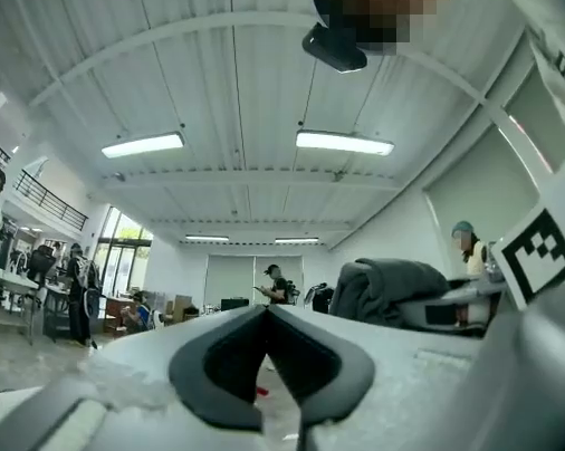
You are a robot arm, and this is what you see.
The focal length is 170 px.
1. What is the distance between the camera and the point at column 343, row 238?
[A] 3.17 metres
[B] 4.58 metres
B
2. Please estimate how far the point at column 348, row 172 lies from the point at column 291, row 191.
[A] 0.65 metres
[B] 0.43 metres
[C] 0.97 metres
C
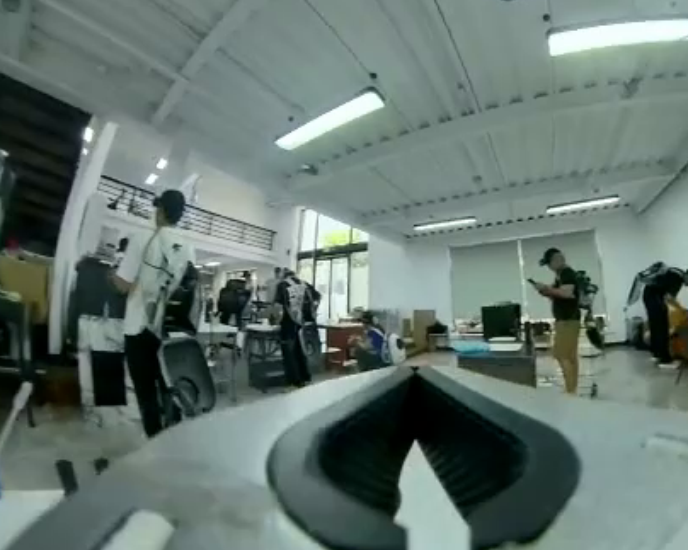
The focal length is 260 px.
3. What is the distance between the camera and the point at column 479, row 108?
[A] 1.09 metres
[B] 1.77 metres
B
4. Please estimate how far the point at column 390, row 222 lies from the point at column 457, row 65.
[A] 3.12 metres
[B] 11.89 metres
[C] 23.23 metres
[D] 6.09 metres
A
